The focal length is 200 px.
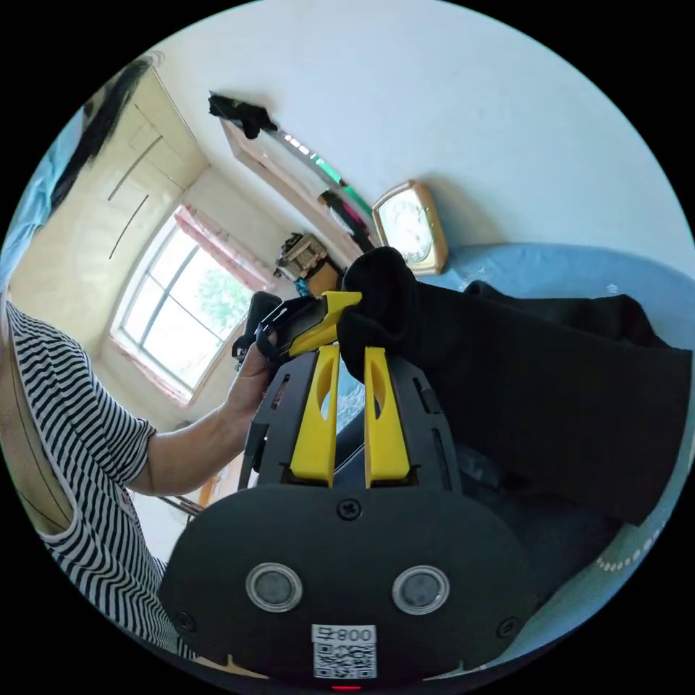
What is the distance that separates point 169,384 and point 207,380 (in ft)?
3.763

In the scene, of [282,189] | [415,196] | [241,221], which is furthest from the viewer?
[241,221]

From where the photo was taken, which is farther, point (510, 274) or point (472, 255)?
point (472, 255)

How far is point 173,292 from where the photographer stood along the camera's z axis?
337.8cm

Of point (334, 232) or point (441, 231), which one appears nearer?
point (441, 231)

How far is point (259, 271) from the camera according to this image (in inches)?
137.28

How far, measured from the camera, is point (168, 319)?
350.7 cm

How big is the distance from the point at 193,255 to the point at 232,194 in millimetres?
1517

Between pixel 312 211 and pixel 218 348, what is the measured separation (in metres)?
3.448

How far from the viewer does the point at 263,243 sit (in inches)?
134.34

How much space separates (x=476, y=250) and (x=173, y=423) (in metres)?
6.269

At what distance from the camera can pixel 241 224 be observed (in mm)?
3187

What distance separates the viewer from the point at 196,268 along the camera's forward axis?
3.366m

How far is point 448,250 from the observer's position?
901mm

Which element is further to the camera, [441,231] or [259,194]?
[259,194]

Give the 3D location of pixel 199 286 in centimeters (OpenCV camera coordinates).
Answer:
(-322.0, -141.9, 350.2)

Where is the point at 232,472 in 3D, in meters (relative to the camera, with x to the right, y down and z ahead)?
(-2.232, 2.259, 3.085)

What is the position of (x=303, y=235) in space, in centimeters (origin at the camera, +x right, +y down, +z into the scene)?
(-71.7, -179.5, 277.1)

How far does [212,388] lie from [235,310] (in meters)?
1.834

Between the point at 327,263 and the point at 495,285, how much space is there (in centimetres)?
284.4

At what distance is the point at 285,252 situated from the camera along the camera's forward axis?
268.4 centimetres

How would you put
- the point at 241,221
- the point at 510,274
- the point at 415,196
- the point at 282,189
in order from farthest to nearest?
the point at 241,221, the point at 282,189, the point at 415,196, the point at 510,274

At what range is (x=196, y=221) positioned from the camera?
284.8cm
